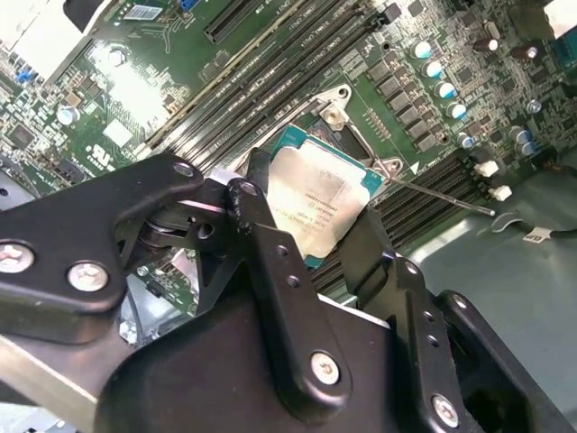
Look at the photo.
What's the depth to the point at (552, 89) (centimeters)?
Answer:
About 20.5 centimeters
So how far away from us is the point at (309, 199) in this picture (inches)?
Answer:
About 5.6 inches
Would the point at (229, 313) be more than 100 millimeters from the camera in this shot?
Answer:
No
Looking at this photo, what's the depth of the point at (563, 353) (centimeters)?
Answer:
About 15.3 centimeters
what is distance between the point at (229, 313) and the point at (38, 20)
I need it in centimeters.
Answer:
About 19.3 centimeters
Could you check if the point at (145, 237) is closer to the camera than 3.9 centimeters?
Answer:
No
